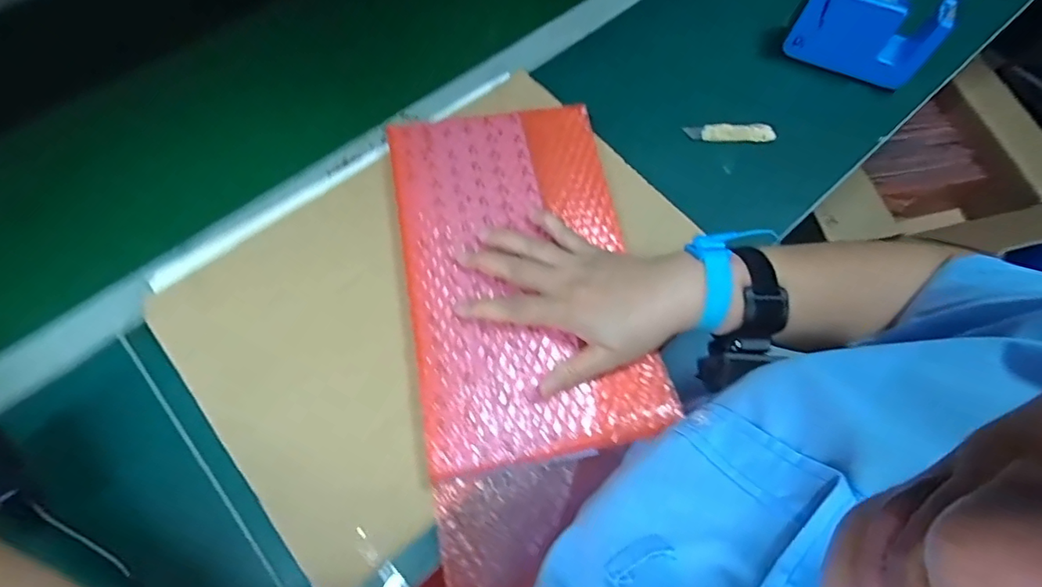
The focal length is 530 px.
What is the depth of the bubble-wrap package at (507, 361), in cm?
43.5
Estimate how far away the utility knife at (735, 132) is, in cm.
52.6
